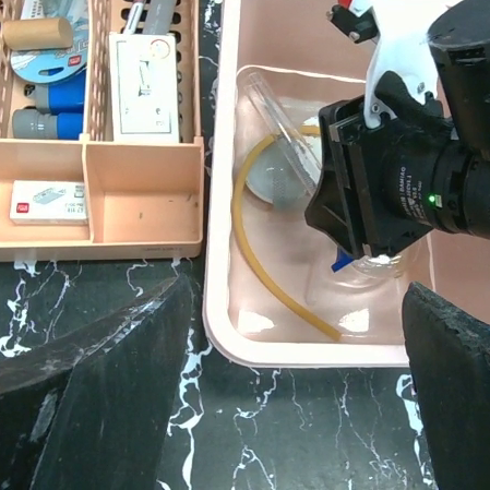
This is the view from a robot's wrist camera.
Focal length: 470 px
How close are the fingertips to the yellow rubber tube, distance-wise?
roughly 10.5 in

